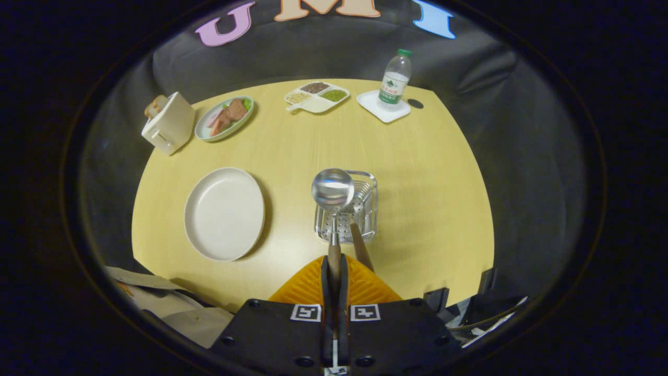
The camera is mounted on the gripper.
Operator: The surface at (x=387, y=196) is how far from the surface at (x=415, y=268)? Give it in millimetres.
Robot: Straight line: 182 mm.
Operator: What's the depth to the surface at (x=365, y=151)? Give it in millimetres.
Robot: I'd estimate 372 mm.
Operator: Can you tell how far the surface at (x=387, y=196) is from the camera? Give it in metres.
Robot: Roughly 0.340 m.
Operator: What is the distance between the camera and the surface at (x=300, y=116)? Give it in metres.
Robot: Somewhere near 0.407 m.
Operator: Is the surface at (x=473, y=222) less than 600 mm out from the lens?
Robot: yes
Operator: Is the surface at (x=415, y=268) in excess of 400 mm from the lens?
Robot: no
